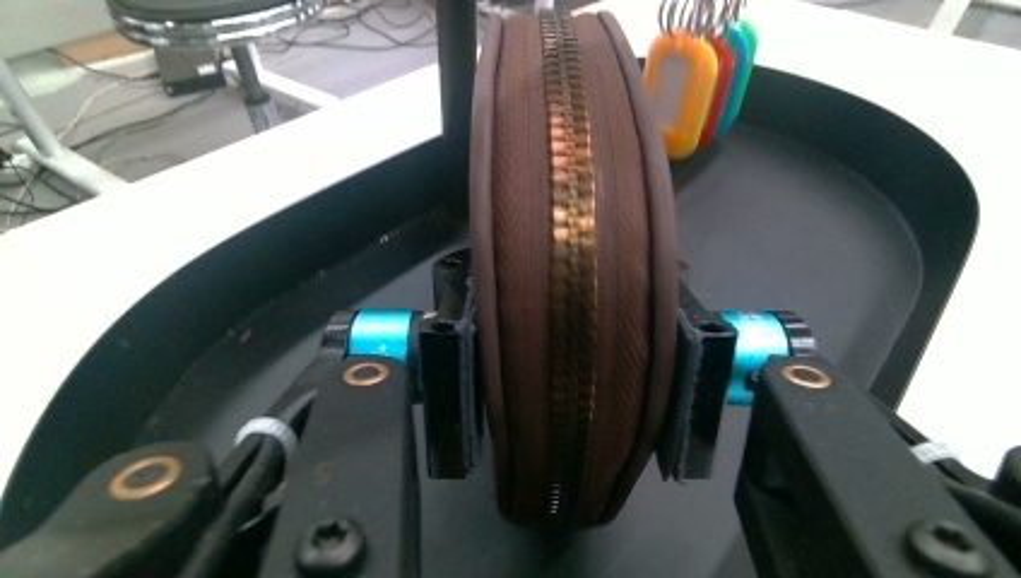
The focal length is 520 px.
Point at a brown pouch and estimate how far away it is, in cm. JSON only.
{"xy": [571, 191], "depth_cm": 7.0}
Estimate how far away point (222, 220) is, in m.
0.212
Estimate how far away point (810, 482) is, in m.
0.056
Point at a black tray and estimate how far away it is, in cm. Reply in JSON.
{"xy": [827, 208], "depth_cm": 20.6}
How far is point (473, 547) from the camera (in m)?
0.118
